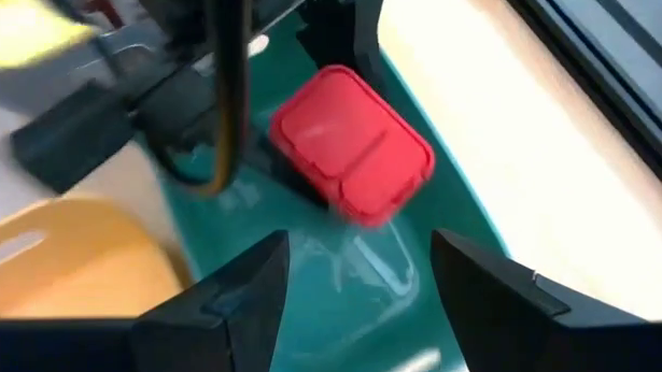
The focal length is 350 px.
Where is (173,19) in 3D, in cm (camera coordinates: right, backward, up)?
(-5.7, -12.4, 6.0)

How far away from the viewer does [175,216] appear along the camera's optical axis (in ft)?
0.621

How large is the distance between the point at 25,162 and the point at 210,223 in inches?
5.42

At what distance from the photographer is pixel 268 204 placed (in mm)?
247

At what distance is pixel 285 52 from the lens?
0.219 metres

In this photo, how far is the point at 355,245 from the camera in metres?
0.243

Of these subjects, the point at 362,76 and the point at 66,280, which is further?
the point at 66,280

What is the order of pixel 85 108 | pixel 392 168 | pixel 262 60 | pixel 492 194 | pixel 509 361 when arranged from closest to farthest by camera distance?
pixel 509 361 → pixel 85 108 → pixel 392 168 → pixel 262 60 → pixel 492 194

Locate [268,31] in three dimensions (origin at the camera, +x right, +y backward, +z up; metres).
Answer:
(-0.037, -0.203, 0.091)

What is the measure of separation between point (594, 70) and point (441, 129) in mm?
133

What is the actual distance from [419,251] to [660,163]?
0.207m

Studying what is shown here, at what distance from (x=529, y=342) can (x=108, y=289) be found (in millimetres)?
248

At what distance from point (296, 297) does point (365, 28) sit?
168 mm

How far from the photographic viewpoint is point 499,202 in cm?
26.1

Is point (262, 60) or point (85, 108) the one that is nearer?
point (85, 108)

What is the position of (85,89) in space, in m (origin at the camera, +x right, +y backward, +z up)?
(-0.081, -0.113, 0.032)

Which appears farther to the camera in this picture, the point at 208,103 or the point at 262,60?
the point at 262,60

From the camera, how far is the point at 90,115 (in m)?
0.107

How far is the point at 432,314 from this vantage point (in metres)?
0.208

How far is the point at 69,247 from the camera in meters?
0.201

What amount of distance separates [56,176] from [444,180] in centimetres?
16.9

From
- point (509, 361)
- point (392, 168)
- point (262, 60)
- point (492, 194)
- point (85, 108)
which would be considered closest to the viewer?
point (509, 361)

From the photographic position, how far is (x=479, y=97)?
0.935ft
